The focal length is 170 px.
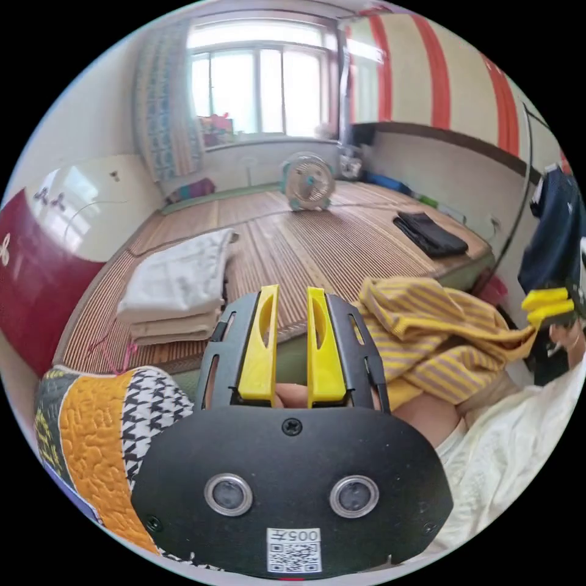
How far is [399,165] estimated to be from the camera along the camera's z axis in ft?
5.162

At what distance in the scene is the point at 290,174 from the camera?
3.036ft

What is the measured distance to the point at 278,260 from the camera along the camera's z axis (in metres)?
0.659

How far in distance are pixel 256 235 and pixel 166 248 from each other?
22.12 inches

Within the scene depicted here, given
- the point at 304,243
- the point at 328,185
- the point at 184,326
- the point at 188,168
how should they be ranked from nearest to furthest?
1. the point at 184,326
2. the point at 304,243
3. the point at 328,185
4. the point at 188,168

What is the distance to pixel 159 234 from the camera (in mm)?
1008

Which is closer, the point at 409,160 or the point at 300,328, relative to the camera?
the point at 300,328

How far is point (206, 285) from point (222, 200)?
145.2cm

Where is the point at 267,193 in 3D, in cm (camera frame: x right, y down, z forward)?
(-27.5, -98.3, 148.9)

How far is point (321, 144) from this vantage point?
1747 millimetres

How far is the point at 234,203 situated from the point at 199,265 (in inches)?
44.15

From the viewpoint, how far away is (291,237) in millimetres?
791

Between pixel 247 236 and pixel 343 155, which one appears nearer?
pixel 247 236

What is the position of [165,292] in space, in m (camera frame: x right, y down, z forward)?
(-0.356, -0.009, 0.391)

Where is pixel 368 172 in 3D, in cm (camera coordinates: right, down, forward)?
(102.1, -171.5, 191.6)

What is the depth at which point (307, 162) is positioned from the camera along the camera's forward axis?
2.976 ft

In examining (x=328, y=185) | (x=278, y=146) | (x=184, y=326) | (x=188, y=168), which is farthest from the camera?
(x=278, y=146)

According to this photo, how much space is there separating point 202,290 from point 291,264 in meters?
0.337

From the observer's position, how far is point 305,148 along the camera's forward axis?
5.687ft

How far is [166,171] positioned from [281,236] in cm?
180.2

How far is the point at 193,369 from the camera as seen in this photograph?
36.8 cm

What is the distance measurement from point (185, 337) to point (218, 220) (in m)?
0.934

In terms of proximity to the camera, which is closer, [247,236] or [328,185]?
[247,236]
